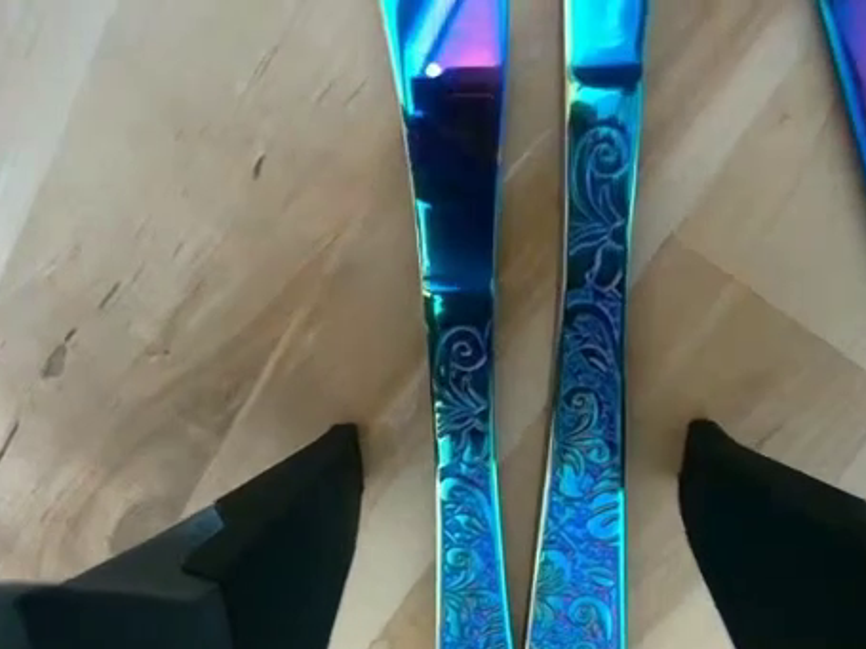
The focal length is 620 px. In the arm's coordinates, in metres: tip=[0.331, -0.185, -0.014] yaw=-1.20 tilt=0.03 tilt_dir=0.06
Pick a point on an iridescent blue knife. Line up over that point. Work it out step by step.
Iridescent blue knife: at (577, 611)
Going straight down, the gripper lands at: (523, 455)
Gap right in the image ≈ 0.010 m
Gap up in the image ≈ -0.026 m
Image right, in the arm's axes = (cos(yaw), sin(yaw)) = (cos(-1.20), sin(-1.20)) = (0.362, -0.932)
Image up, in the arm's axes = (-sin(yaw), cos(yaw)) = (0.932, 0.362)
Move = gap right × image right + gap up × image up = 0.010 × (0.362, -0.932) + (-0.026) × (0.932, 0.362) = (-0.021, -0.019) m
Target = tip + move = (0.331, -0.185) + (-0.021, -0.019) = (0.310, -0.204) m
Length of the move = √((-0.021)² + (-0.019)²) = 0.028 m
Lined up before the move (within 0.02 m)? 0.028 ≥ 0.02, so no
